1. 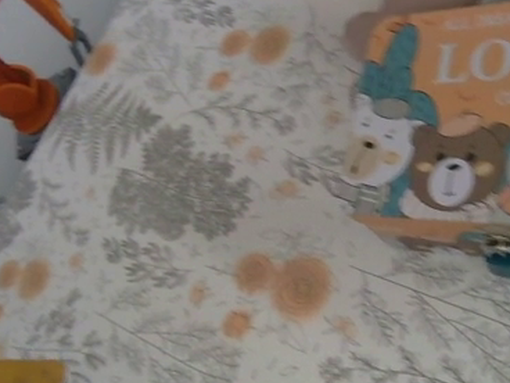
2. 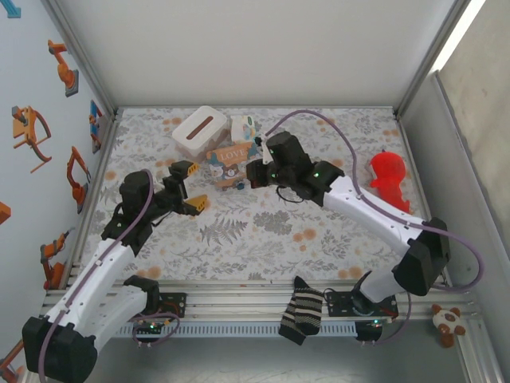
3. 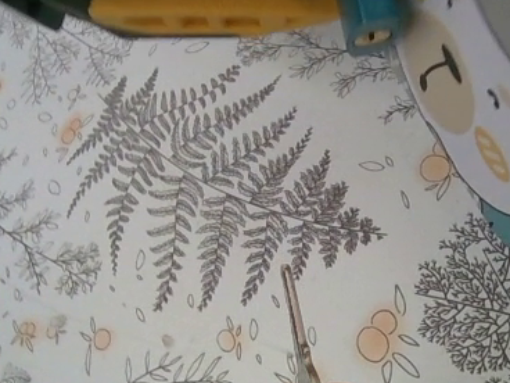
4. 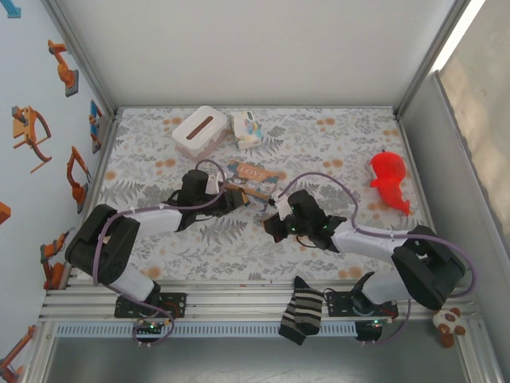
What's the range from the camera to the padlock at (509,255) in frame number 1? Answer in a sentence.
I'd say 280mm.
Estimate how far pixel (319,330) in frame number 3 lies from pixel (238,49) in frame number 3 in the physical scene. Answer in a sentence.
It's about 129mm.
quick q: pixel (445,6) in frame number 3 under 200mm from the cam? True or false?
true
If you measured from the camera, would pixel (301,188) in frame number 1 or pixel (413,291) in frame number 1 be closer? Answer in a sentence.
Pixel (413,291) in frame number 1 is nearer the lens.
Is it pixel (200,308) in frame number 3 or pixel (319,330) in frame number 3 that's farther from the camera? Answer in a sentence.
Pixel (200,308) in frame number 3 sits farther back.
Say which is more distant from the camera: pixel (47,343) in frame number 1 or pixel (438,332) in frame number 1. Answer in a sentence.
That's pixel (47,343) in frame number 1.
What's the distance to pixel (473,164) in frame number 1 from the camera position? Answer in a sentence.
I'd say 267mm.
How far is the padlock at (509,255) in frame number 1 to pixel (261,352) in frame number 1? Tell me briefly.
180mm or so.
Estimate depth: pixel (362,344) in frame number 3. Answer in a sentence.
Pixel (362,344) in frame number 3 sits about 164mm away.
